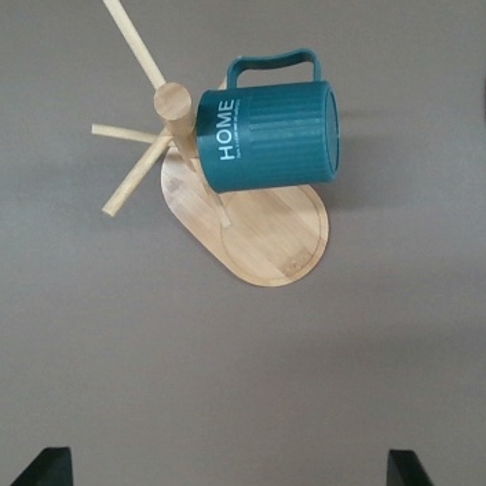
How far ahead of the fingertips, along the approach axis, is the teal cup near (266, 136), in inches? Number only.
9.3

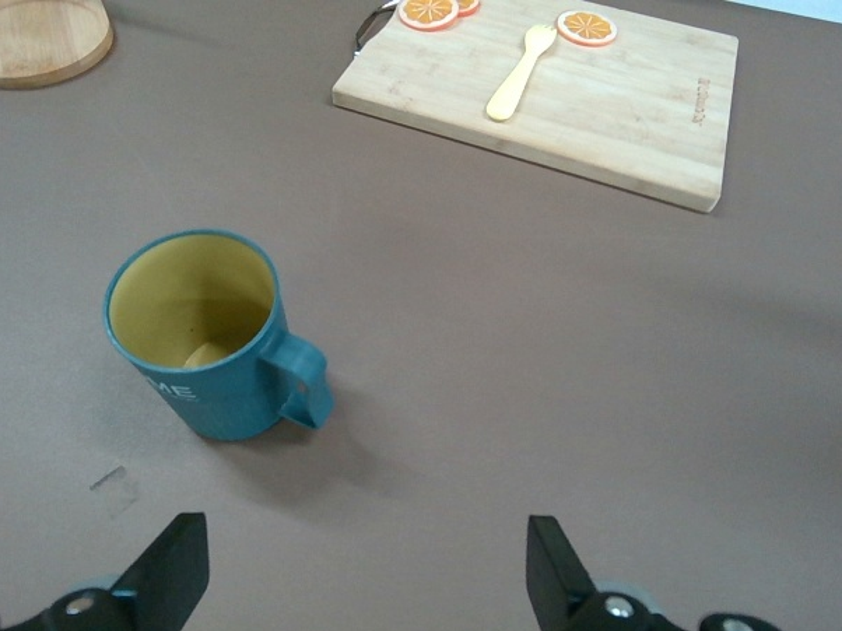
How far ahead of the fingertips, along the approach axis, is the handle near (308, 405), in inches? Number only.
4.6

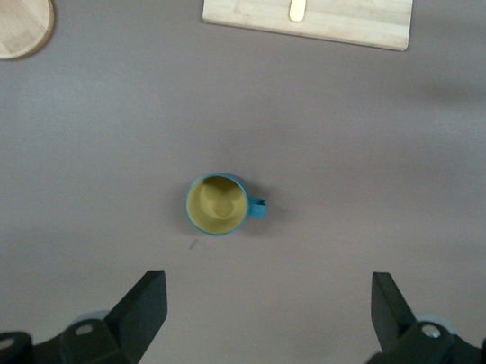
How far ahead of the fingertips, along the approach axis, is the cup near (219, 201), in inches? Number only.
14.6

